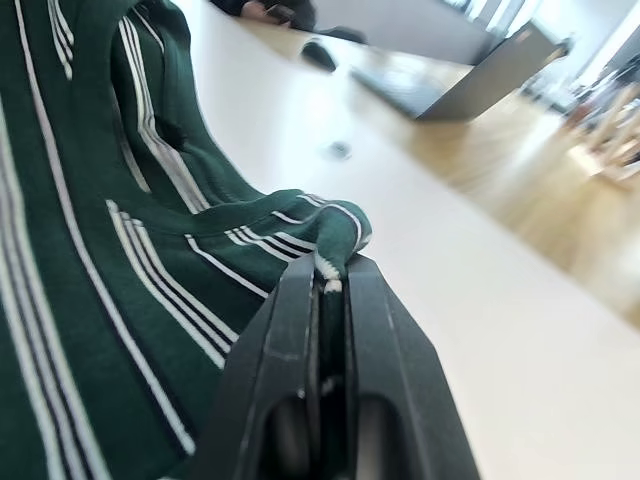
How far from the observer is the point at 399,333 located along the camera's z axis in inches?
2.45

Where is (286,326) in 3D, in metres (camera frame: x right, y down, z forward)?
(-0.008, 0.015, 0.063)

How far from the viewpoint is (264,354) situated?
0.059 meters

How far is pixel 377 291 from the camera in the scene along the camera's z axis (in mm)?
70

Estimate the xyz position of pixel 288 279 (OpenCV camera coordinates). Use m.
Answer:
(-0.009, 0.006, 0.075)

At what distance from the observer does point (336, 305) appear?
0.073 meters

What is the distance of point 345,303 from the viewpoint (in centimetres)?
7.0

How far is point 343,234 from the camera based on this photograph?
88 mm

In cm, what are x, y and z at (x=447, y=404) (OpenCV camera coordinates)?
(2.3, 2.7, 5.5)

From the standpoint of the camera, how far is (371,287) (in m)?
0.071

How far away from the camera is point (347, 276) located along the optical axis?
0.251 ft

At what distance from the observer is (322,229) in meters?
0.090
